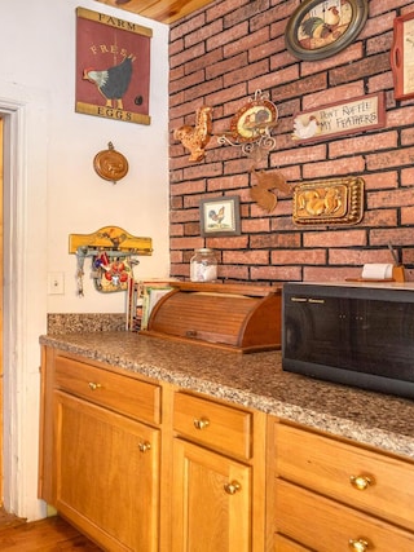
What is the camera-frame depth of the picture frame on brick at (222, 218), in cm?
232.3
